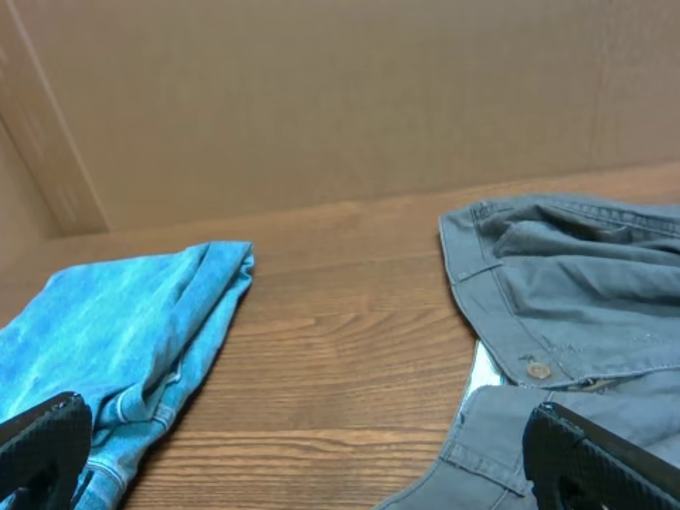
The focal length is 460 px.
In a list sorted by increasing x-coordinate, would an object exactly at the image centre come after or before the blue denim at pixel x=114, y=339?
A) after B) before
A
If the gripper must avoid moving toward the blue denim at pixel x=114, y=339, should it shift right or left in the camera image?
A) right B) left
A
